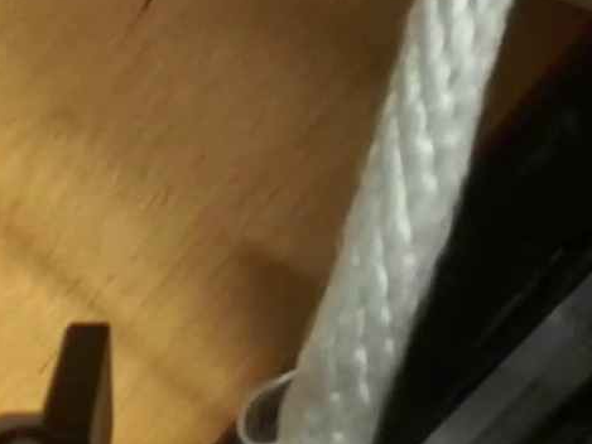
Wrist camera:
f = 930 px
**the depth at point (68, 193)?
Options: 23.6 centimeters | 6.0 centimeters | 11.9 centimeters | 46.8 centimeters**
23.6 centimeters

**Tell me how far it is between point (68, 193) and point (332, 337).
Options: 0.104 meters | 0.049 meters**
0.104 meters

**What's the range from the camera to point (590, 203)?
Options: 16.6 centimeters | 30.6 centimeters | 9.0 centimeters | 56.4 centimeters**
16.6 centimeters

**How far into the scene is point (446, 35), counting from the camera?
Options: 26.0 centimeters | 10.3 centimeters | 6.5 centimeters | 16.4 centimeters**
16.4 centimeters

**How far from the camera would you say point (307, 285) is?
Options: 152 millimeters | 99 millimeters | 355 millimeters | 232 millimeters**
232 millimeters

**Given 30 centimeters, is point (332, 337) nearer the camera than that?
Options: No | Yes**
Yes

